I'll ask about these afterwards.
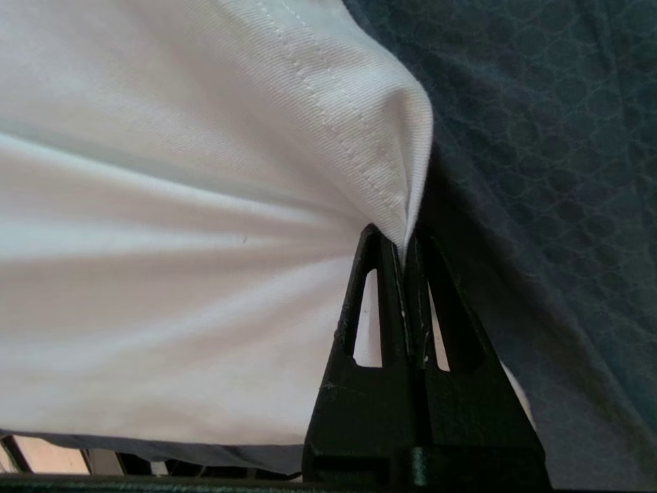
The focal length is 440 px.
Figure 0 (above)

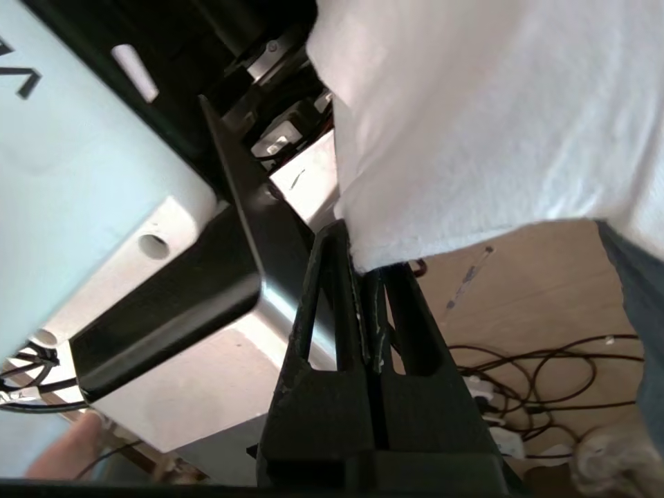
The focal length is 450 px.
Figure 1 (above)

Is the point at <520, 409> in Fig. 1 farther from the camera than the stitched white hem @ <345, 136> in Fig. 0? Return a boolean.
true
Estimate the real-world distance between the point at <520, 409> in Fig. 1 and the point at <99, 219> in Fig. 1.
around 48.4 inches
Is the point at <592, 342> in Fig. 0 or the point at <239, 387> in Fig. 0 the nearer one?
the point at <592, 342> in Fig. 0
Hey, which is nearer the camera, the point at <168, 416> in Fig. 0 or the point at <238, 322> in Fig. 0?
the point at <238, 322> in Fig. 0
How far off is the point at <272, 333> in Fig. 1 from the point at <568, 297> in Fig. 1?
around 34.7 inches
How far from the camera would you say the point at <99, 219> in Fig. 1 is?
around 5.2 inches
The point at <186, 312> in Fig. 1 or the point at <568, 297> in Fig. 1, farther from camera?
the point at <568, 297> in Fig. 1
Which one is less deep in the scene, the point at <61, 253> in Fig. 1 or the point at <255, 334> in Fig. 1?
the point at <61, 253> in Fig. 1
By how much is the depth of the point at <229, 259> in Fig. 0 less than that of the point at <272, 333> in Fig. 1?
1.0 inches
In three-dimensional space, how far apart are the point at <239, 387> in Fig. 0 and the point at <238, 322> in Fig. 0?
around 1.2 inches
